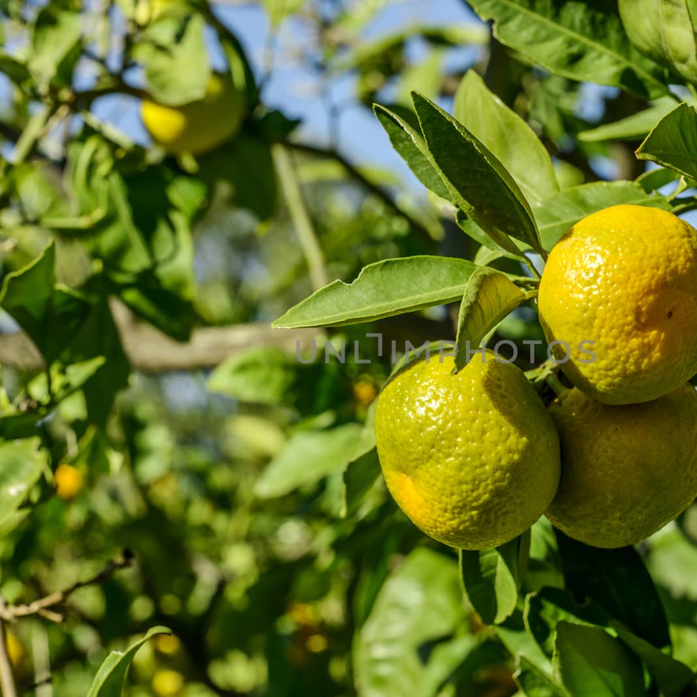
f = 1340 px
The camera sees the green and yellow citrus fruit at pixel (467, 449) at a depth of 43.4 cm.
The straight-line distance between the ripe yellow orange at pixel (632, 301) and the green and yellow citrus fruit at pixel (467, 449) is 7.2 cm.
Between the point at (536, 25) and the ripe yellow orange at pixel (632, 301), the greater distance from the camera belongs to the point at (536, 25).
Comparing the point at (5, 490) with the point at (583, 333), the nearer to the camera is the point at (583, 333).
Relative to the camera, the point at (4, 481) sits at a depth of 55.3 cm.
